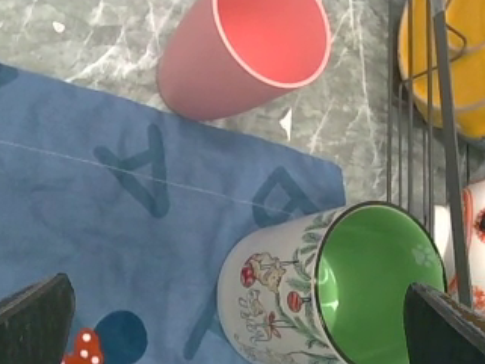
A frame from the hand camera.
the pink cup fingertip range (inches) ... 11
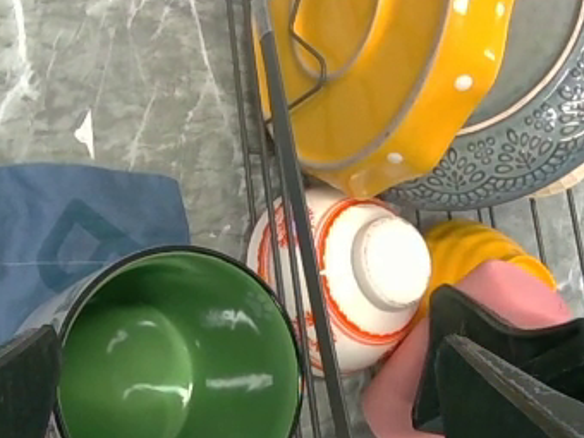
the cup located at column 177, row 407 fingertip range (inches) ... 8
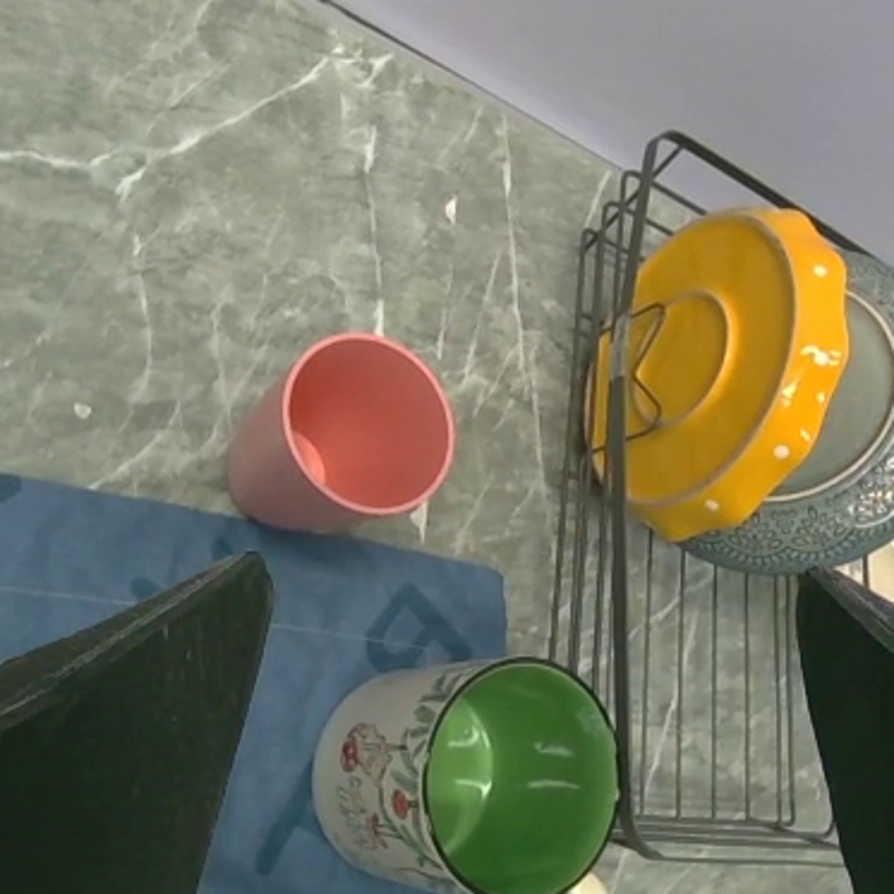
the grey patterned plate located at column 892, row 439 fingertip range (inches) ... 15
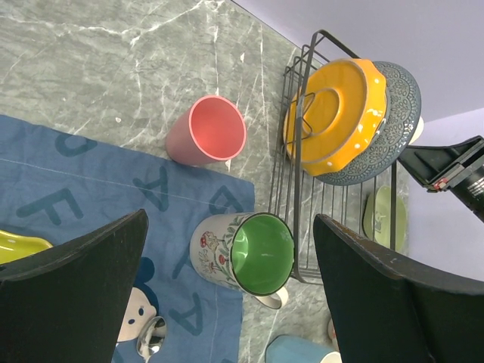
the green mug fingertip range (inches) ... 12
